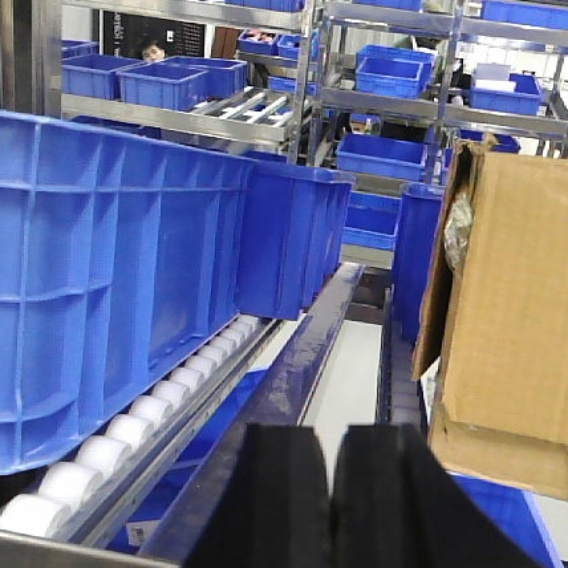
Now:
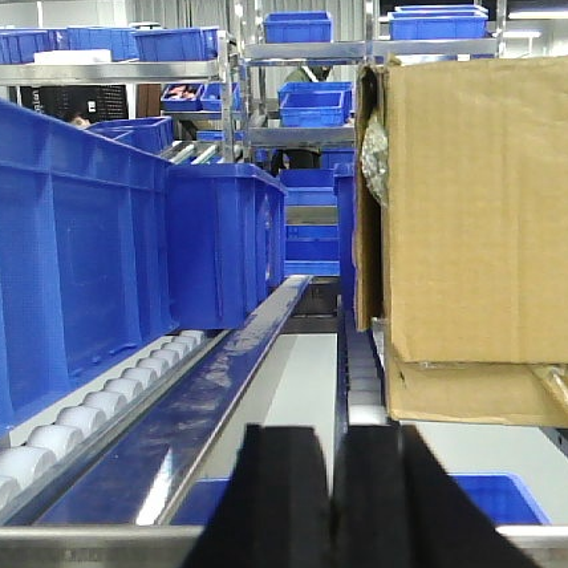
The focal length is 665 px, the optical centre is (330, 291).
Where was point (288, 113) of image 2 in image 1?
[364, 78]
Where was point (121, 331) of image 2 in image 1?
[191, 321]
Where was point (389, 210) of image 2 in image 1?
[462, 282]
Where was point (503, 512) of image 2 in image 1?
[508, 518]
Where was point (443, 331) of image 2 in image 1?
[491, 401]
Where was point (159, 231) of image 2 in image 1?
[236, 224]
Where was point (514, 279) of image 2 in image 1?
[566, 367]
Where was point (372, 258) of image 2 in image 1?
[436, 315]
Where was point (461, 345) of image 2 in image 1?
[505, 417]
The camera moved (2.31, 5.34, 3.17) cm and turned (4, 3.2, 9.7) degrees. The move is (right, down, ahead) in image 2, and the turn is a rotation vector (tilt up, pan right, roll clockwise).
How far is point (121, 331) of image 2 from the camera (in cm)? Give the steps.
In image 1: (191, 321)
Lens distortion: small
Corrected for the turn = (191, 321) rotated by (-4, -3.2, -9.7) degrees = (162, 395)
Shift in y = 395 - 331 = 64 px
Pixels from centre = 395 - 291 = 104 px
Depth = (focal length * move down - pixels from centre * move ahead) / shift = (665 * 5.34 - 104 * 3.17) / 64 = (3551.1 - 329.68) / 64 = 3221.42 / 64 = 50.3 cm
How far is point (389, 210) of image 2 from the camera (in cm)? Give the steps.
In image 1: (462, 282)
Lens distortion: small
Corrected for the turn = (462, 282) rotated by (-4, -3.2, -9.7) degrees = (425, 309)
Shift in y = 309 - 210 = 99 px
Pixels from centre = 309 - 291 = 18 px
Depth = (focal length * move down - pixels from centre * move ahead) / shift = (665 * 5.34 - 18 * 3.17) / 99 = (3551.1 - 57.06) / 99 = 3494.04 / 99 = 35.3 cm
